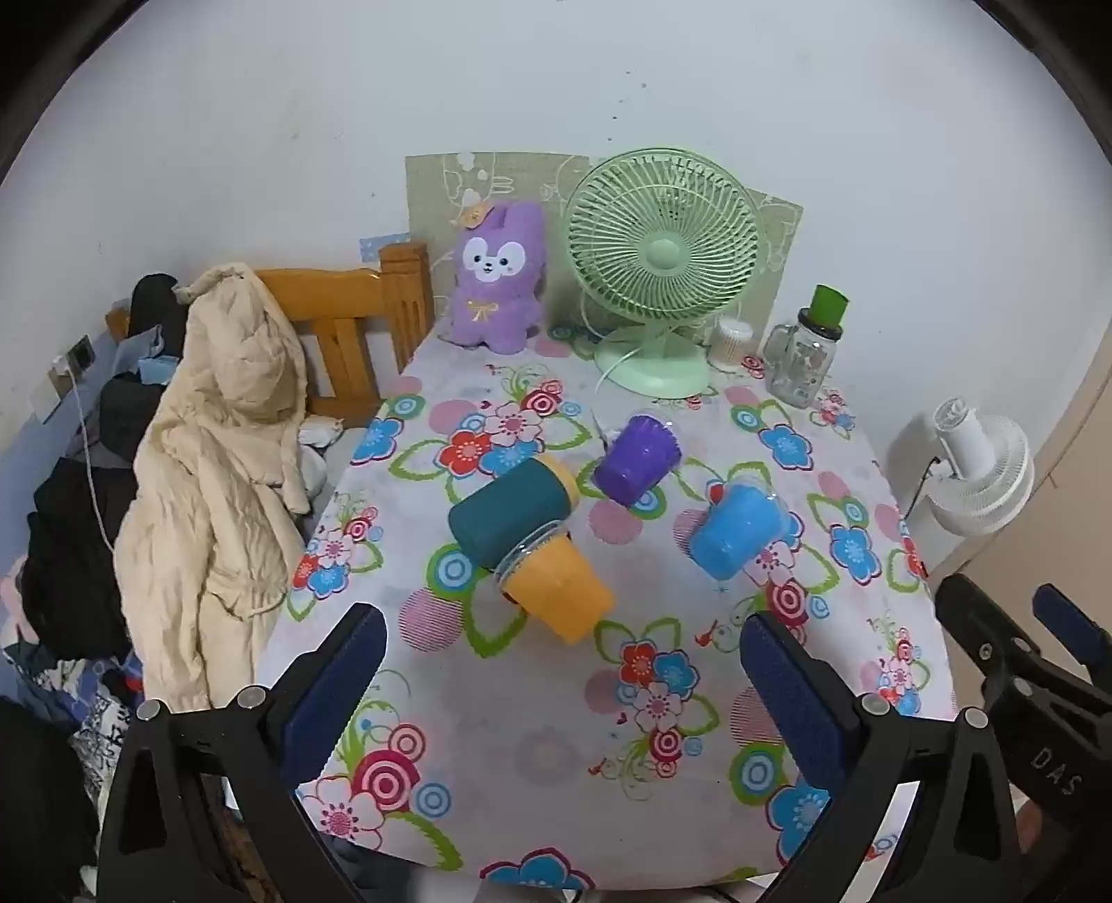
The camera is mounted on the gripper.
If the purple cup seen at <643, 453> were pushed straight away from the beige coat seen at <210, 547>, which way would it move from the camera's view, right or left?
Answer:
right
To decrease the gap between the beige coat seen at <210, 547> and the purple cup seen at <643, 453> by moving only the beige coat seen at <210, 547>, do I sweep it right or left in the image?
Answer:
right
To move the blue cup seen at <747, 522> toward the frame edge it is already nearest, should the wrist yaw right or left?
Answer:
left
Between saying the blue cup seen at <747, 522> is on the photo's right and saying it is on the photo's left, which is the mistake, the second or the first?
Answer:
the second
